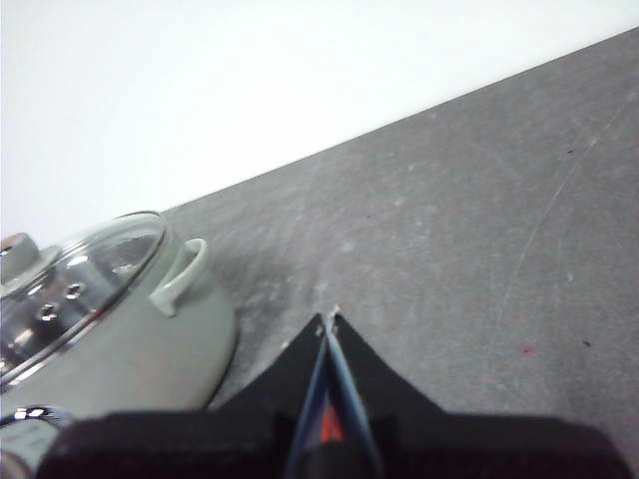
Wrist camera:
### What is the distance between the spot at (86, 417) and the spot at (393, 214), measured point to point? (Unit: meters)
0.358 meters

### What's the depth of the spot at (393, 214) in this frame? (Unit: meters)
0.525 meters

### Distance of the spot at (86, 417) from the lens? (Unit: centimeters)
31.7 centimeters

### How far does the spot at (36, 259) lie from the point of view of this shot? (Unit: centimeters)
38.5 centimeters

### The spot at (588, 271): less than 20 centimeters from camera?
No

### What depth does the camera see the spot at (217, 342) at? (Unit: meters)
0.396 meters

